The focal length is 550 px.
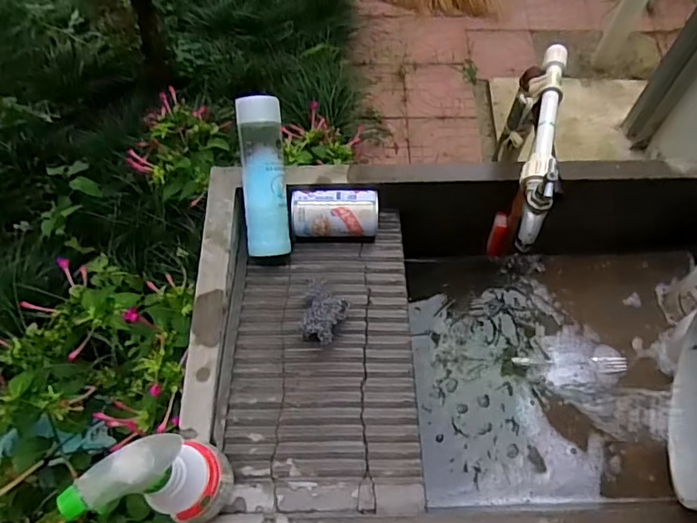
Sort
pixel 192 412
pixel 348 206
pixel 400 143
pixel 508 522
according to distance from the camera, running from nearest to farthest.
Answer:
pixel 508 522
pixel 192 412
pixel 348 206
pixel 400 143

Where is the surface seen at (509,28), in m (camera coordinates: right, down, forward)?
(0.679, -0.979, 2.274)

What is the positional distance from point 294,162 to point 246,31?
135.2 centimetres

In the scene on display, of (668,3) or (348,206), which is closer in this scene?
(348,206)

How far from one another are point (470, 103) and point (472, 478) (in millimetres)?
1556

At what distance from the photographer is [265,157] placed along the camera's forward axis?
0.745 m

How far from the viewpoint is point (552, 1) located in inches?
93.69

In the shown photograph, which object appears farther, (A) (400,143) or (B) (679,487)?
(A) (400,143)

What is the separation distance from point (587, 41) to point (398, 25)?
30.30 inches

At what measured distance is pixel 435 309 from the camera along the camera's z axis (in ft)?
3.052

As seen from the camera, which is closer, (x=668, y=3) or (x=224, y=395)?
(x=224, y=395)

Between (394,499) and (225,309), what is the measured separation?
1.025ft

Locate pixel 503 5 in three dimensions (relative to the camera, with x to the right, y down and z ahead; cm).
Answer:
(65.7, -108.6, 229.4)

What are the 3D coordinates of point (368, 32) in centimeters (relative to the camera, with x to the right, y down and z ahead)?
(8.0, -91.3, 217.9)

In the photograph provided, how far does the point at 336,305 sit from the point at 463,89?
5.214 feet

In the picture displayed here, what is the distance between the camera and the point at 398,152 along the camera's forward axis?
1933 mm

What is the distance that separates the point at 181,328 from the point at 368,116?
139.8 centimetres

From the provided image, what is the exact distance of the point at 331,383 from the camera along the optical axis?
685mm

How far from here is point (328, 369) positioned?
695mm

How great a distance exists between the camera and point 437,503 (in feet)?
2.548

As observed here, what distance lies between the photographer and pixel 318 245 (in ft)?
2.649

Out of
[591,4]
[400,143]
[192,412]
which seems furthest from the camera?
[591,4]

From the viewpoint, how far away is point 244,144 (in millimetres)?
735
